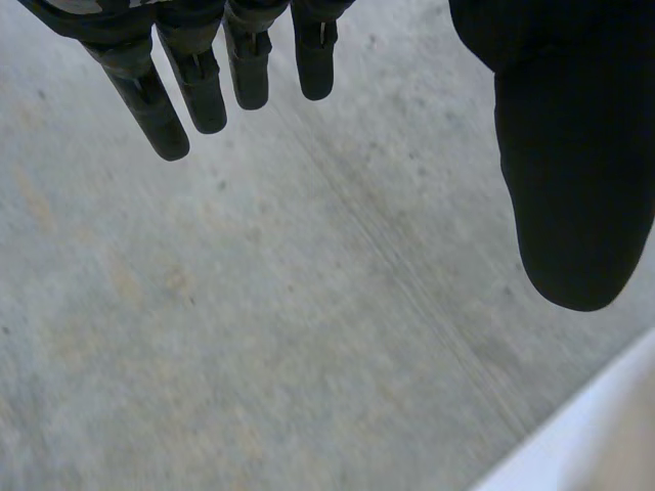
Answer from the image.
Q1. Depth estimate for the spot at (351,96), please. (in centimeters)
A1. From the viewpoint of this photo, the spot at (351,96) is 59.2cm away.

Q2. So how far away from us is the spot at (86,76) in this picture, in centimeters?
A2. The spot at (86,76) appears at a camera distance of 56.8cm.

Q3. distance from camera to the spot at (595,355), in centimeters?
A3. Looking through the camera, the spot at (595,355) is about 52.2cm away.

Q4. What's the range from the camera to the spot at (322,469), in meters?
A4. Relative to the camera, the spot at (322,469) sits at a depth of 0.462m.

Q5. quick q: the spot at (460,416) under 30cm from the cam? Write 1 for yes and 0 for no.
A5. 0

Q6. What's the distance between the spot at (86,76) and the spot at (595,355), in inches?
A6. Taking depth into account, the spot at (86,76) and the spot at (595,355) are 31.3in apart.

